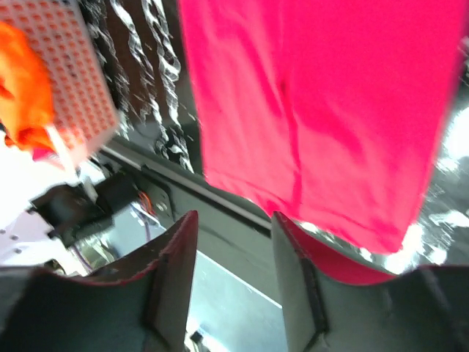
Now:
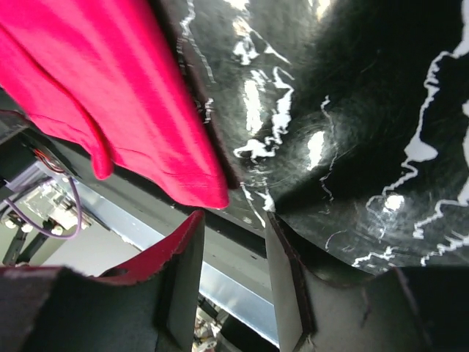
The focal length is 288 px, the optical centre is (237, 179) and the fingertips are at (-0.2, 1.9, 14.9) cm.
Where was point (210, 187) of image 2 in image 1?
[398, 239]
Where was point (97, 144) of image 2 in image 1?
[279, 202]
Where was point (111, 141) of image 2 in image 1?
[302, 201]
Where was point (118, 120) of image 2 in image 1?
[327, 188]
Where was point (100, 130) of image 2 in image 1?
[299, 193]
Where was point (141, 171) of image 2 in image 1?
[315, 224]
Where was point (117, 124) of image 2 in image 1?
[324, 190]
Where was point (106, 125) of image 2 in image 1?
[310, 189]
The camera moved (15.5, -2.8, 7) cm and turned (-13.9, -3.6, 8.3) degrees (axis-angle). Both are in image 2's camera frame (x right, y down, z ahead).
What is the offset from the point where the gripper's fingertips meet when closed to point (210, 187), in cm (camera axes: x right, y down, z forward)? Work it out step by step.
Match in image 1: (398, 239)
Lens distortion: small
Corrected for the turn = (398, 239) rotated by (13.9, 3.6, -8.3) degrees = (423, 144)
Shift in x = 423 - 210 = 213 px
Pixels from centre = 423 - 237 = 186 px
Depth = (focal length * move right - pixels from centre * move ahead) / shift = (288 * 15.5 - 186 * 7) / 213 = (4464 - 1302) / 213 = 3162 / 213 = 14.8 cm
Right of the camera = (x - centre x) * depth / focal length = (210 - 237) * 14.8 / 288 = -1.4 cm
Down from the camera = (y - centre y) * depth / focal length = (187 - 179) * 14.8 / 288 = 0.4 cm
From the fingertips = (right, down, depth) - fingertips = (-1.4, 0.4, 14.8) - (-0.2, 1.9, 14.9) = (-1.2, -1.5, -0.1) cm
Between the fingers? maybe
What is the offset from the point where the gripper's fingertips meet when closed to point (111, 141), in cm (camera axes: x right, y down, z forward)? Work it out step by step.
Match in image 1: (302, 201)
Lens distortion: small
Corrected for the turn = (302, 201) rotated by (13.9, 3.6, -8.3) degrees = (320, 119)
Shift in x = 320 - 111 = 209 px
Pixels from centre = 320 - 237 = 83 px
Depth = (focal length * move right - pixels from centre * move ahead) / shift = (288 * 15.5 - 83 * 7) / 209 = (4464 - 581) / 209 = 3883 / 209 = 18.6 cm
Right of the camera = (x - centre x) * depth / focal length = (111 - 237) * 18.6 / 288 = -8.1 cm
Down from the camera = (y - centre y) * depth / focal length = (141 - 179) * 18.6 / 288 = -2.5 cm
From the fingertips = (right, down, depth) - fingertips = (-8.1, -2.5, 18.6) - (-0.2, 1.9, 14.9) = (-7.9, -4.4, 3.7) cm
Between the fingers? no
